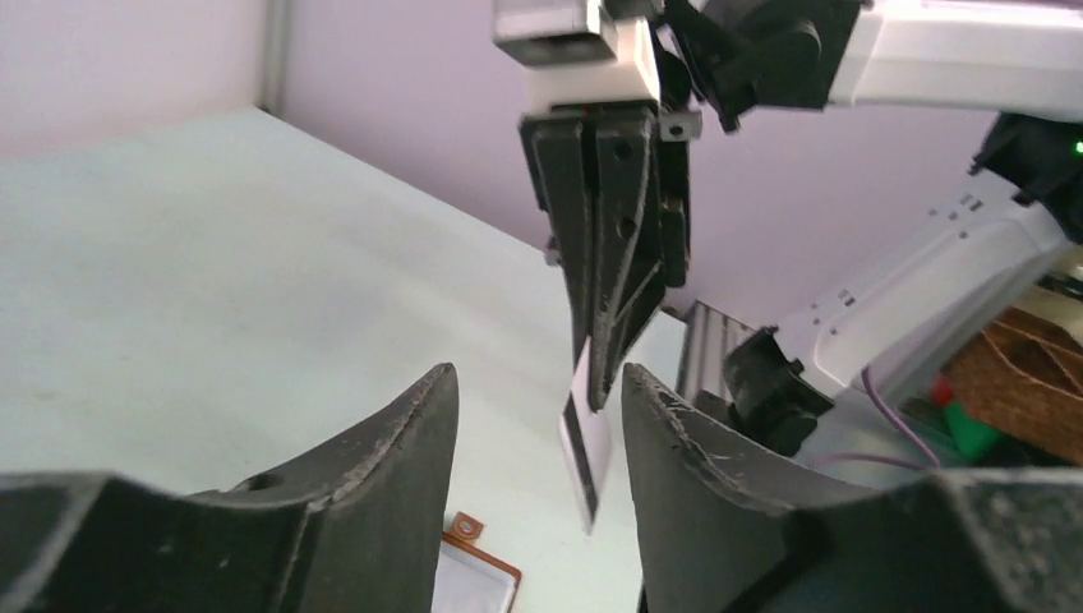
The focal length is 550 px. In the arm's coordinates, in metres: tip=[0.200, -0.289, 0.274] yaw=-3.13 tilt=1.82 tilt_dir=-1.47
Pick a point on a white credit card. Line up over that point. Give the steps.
White credit card: pixel (584, 424)
Spot straight below the gripper: below the picture
Error right in the picture ≈ 0.046 m
Error up in the picture ≈ 0.057 m
Picture right, in the arm's axes = (cos(yaw), sin(yaw)) = (cos(-3.13), sin(-3.13)) = (-1.000, -0.012)
Picture up, in the arm's axes = (-sin(yaw), cos(yaw)) = (0.012, -1.000)
Move = error right · picture right + error up · picture up = 0.046 · (-1.000, -0.012) + 0.057 · (0.012, -1.000) = (-0.045, -0.058) m
Target = tip + move = (0.200, -0.289) + (-0.045, -0.058) = (0.155, -0.347) m
Distance to move = √((-0.045)² + (-0.058)²) = 0.073 m
Lined up before moving (within 0.02 m)? 0.073 ≥ 0.02, so no
